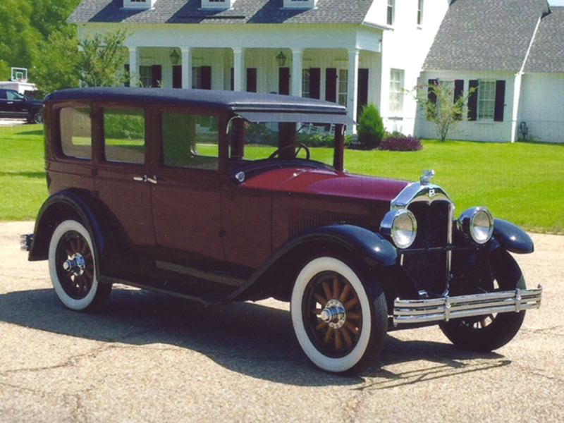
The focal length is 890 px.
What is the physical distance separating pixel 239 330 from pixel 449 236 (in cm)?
177

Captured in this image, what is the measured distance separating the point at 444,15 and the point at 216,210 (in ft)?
109

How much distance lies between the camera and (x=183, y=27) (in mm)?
31297

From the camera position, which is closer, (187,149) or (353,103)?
(187,149)

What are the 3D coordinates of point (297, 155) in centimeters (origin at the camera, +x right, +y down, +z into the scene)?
(12, -42, 668)

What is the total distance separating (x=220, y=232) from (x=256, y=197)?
44 cm

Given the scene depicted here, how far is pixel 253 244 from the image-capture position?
242 inches

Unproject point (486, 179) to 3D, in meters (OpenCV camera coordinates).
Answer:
(4.43, -0.70, 19.31)

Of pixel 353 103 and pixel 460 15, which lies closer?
pixel 353 103

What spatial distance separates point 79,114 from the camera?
286 inches

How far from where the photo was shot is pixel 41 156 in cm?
2311

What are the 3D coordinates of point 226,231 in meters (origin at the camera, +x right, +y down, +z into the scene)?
(-0.39, 0.14, 6.25)

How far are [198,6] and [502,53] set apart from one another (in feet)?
37.8

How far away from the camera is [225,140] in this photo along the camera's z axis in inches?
246

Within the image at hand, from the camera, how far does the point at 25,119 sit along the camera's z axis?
4369 cm

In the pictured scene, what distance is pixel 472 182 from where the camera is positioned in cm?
1844

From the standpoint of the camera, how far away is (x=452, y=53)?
34.5 metres

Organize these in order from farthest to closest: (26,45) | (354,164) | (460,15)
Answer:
(26,45)
(460,15)
(354,164)

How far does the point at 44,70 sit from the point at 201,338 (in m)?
16.1

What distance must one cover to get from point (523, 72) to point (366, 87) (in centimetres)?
659

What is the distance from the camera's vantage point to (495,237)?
600cm

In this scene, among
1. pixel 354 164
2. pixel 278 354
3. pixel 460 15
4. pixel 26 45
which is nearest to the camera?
pixel 278 354
